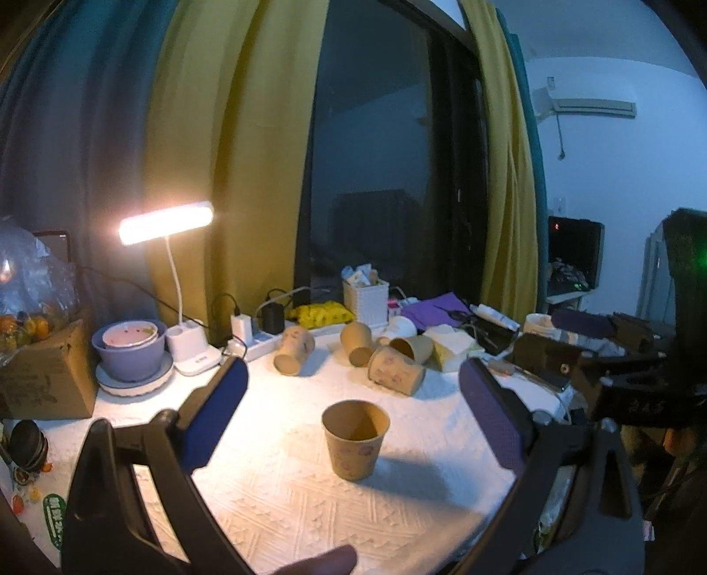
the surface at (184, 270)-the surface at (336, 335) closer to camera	The surface at (184, 270)
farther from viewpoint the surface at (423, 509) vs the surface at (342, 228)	The surface at (342, 228)
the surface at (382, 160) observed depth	921 millimeters
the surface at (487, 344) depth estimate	556 millimeters
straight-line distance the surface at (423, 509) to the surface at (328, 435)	137 millimeters
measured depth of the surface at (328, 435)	242 millimeters
